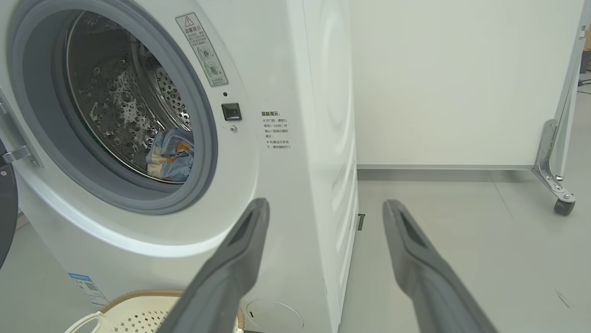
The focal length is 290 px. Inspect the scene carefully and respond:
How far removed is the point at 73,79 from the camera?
492 millimetres

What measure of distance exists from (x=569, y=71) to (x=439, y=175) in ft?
1.496

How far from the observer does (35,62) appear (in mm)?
407

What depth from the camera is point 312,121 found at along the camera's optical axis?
343mm

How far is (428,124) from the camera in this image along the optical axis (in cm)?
85.6

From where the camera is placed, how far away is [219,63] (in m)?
0.324

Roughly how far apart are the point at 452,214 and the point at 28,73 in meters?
0.940

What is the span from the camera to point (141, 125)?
70.3 centimetres

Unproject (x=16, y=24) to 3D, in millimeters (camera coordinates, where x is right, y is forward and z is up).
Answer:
(-339, 363, 173)

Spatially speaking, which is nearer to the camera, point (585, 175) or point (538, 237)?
point (538, 237)

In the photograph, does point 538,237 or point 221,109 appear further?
point 538,237

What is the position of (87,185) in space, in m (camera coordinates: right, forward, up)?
(-0.329, 0.473, -0.031)

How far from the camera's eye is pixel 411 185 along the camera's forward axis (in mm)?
960

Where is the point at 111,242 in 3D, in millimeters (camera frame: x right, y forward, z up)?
(-315, 505, -130)

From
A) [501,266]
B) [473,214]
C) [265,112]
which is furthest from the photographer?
[473,214]

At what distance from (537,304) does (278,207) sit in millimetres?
573

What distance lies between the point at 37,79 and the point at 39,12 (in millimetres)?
110

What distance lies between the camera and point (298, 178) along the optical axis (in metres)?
0.349

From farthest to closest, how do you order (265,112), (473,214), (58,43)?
1. (473,214)
2. (58,43)
3. (265,112)

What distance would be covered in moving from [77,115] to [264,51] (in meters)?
0.390

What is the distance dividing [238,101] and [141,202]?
253 millimetres

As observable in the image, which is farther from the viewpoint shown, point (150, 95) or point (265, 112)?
point (150, 95)

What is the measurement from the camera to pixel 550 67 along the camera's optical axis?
72.7 centimetres
